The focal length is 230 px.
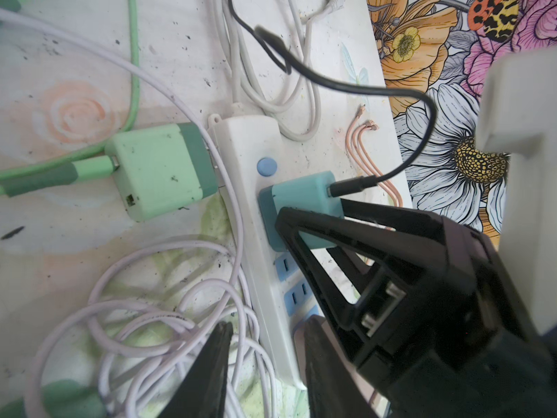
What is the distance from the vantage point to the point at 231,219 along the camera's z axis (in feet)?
0.55

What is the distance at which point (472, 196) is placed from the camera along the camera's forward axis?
0.56 m

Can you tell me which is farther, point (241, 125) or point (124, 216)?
point (241, 125)

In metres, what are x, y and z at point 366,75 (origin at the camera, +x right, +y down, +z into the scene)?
(0.162, -0.231, 0.435)

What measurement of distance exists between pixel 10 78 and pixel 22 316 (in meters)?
0.10

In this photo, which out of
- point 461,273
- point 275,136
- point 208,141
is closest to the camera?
point 461,273

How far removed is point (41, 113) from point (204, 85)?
0.10 meters

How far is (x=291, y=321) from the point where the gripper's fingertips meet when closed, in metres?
0.08

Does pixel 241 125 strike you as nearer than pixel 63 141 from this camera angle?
No

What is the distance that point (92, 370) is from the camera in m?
0.11

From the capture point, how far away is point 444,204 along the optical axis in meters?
0.59

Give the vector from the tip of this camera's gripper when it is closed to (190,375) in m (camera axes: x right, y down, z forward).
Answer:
(-0.021, -0.003, -0.027)

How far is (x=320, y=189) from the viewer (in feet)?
0.43

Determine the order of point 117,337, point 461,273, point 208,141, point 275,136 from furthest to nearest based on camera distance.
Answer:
point 275,136 > point 208,141 > point 117,337 > point 461,273

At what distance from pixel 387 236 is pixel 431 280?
0.02m

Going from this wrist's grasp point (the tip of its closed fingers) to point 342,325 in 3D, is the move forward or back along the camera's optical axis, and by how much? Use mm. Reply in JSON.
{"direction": "forward", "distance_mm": 25}

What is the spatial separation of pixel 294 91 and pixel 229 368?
235mm

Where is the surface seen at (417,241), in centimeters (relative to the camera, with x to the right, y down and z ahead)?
(6.0, 1.3, 10.5)

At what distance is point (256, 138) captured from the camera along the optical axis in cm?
16.1

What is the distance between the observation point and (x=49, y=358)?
0.10 m

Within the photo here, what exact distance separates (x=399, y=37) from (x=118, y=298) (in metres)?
0.69

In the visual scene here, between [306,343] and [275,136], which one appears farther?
[275,136]

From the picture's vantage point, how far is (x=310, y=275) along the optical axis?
0.14 meters

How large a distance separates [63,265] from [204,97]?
0.13 m

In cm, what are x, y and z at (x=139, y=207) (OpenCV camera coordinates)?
(-6.5, -0.1, 10.7)

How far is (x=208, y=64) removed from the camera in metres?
0.17

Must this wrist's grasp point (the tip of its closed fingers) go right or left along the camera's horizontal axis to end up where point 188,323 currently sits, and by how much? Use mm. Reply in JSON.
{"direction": "left", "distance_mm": 48}
